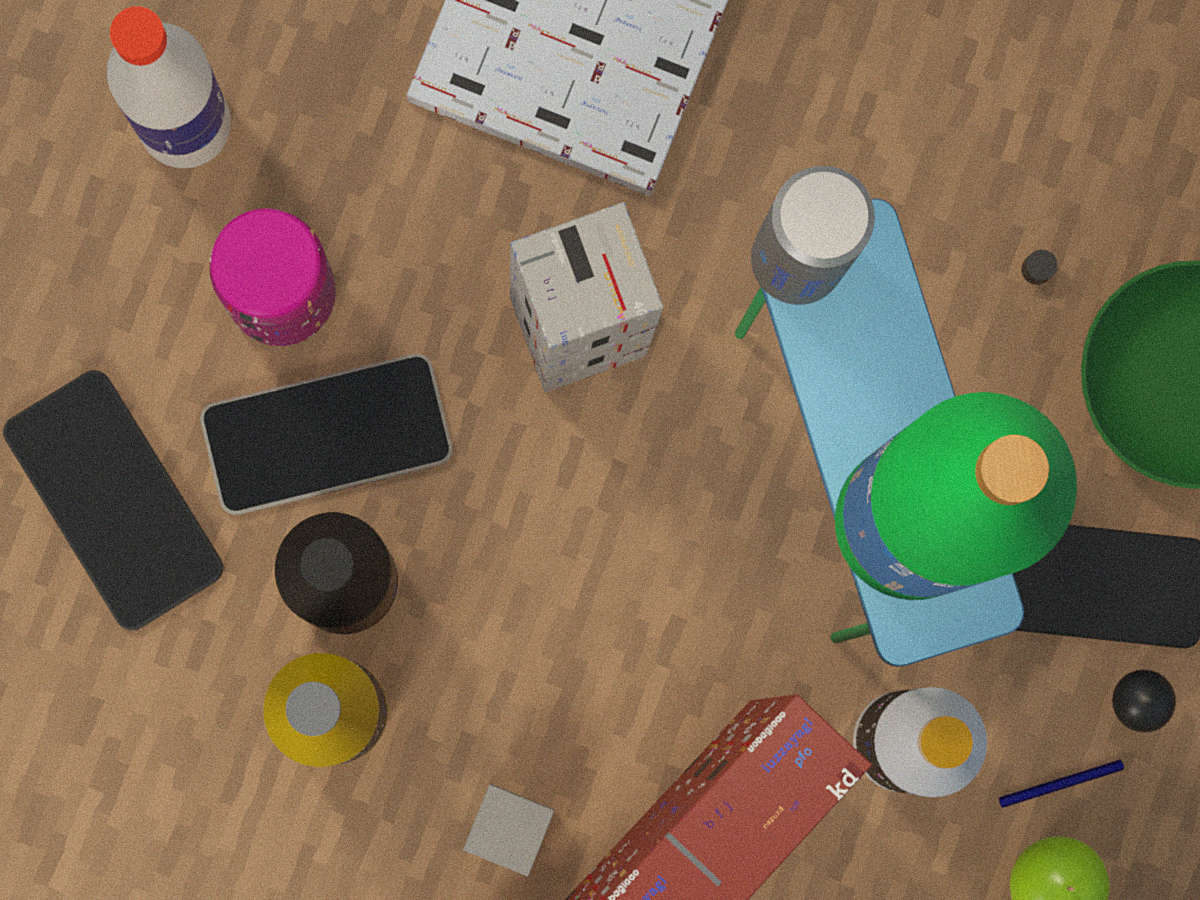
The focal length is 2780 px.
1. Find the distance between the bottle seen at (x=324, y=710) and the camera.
The camera is 5.1 ft from the bottle seen at (x=324, y=710).
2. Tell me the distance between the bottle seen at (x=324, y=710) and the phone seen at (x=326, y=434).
Looks like 0.9 ft.
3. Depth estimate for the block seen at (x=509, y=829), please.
It's roughly 5.6 ft from the lens.
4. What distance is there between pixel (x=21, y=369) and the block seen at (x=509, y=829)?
My estimate is 1.4 ft.
